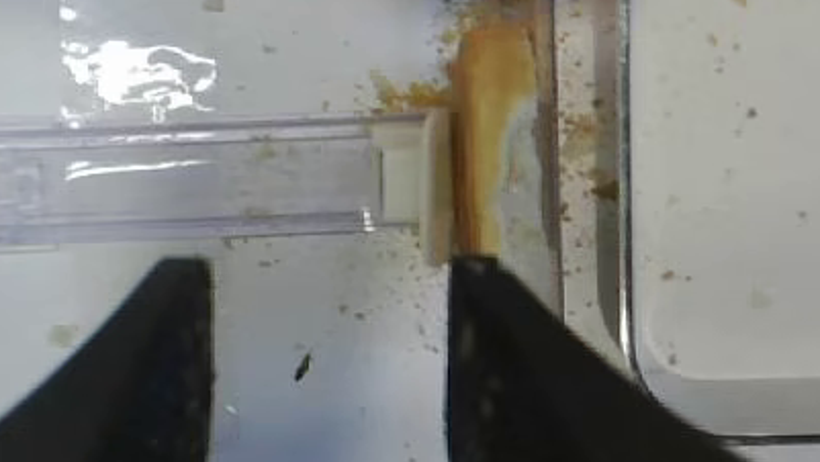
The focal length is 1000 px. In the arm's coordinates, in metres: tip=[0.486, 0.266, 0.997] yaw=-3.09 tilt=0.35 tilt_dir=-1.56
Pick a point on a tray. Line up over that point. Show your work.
Tray: at (800, 225)
Going straight down, the gripper lands at: (313, 176)
Offset right in the image ≈ 0.142 m
Offset up in the image ≈ -0.015 m
Image right, in the arm's axes = (cos(yaw), sin(yaw)) = (cos(-3.09), sin(-3.09)) = (-0.999, -0.052)
Image up, in the arm's axes = (-sin(yaw), cos(yaw)) = (0.052, -0.999)
Move = offset right * image right + offset up * image up = 0.142 * (-0.999, -0.052) + (-0.015) * (0.052, -0.999) = (-0.143, 0.008) m
Target = tip + move = (0.486, 0.266) + (-0.143, 0.008) = (0.343, 0.274) m
Distance to move = sqrt((-0.143)^2 + 0.008^2) = 0.143 m
Lined up before moving (within 0.02 m)? 0.143 >= 0.02, so no
